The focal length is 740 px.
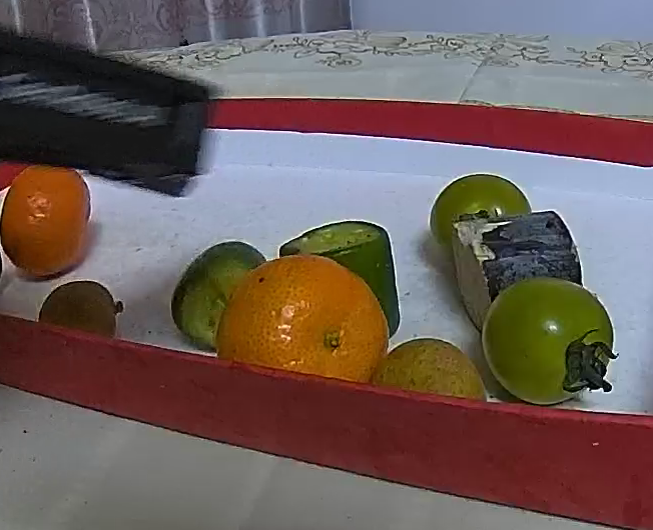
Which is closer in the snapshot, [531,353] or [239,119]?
[531,353]

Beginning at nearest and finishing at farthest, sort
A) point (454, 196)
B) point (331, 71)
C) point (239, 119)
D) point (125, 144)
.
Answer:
1. point (125, 144)
2. point (454, 196)
3. point (239, 119)
4. point (331, 71)

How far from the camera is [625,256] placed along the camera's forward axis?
0.253 metres

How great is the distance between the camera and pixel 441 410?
15.2cm

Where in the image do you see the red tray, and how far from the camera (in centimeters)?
(353, 418), 16.5 centimeters

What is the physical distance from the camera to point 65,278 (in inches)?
11.36

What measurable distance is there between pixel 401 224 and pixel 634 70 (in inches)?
12.28

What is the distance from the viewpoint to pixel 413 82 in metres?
0.487

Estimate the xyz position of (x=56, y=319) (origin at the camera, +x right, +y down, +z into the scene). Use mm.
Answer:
(-83, 14, 220)

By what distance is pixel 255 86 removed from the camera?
516mm

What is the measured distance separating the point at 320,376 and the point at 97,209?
209 mm

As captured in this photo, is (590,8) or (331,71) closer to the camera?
(331,71)

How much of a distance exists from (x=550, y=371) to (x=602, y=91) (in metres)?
0.333

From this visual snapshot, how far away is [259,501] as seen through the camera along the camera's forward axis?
0.174m

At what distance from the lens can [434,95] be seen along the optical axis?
46.2 cm

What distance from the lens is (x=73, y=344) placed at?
19.4cm

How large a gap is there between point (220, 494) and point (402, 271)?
0.370 ft

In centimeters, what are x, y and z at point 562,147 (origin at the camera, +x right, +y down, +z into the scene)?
(9.7, -5.1, 30.1)
